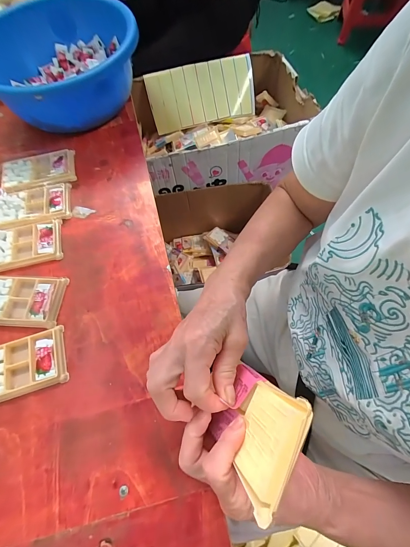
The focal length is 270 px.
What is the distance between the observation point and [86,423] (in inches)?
13.05

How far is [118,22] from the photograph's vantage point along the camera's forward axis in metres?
0.560

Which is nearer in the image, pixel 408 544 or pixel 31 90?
pixel 408 544

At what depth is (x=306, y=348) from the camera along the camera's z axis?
1.023 ft

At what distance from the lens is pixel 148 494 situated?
29.5 centimetres

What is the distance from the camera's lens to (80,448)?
31.9 cm

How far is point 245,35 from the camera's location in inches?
41.52

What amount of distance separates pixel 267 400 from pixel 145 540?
237 millimetres

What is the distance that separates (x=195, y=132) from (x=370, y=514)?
3.065 ft

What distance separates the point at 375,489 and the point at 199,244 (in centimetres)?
79.5

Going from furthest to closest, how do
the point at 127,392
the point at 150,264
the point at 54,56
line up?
the point at 54,56, the point at 150,264, the point at 127,392

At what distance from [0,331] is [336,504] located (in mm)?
459

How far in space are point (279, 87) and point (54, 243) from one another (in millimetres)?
859

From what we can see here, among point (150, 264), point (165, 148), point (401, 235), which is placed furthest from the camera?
point (165, 148)

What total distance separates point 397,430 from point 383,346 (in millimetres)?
63

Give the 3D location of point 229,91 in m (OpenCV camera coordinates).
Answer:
(0.088, -0.648, 0.999)

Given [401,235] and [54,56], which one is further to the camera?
[54,56]

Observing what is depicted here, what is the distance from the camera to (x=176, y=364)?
226mm

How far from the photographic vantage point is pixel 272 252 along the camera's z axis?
31.8 cm

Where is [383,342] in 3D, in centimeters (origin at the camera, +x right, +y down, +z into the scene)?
(14.6, 5.7, 21.6)

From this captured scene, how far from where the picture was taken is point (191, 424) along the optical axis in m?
0.222

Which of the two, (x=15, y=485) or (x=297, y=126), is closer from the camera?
(x=15, y=485)

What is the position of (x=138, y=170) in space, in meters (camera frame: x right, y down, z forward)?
(-0.127, -0.193, 0.519)
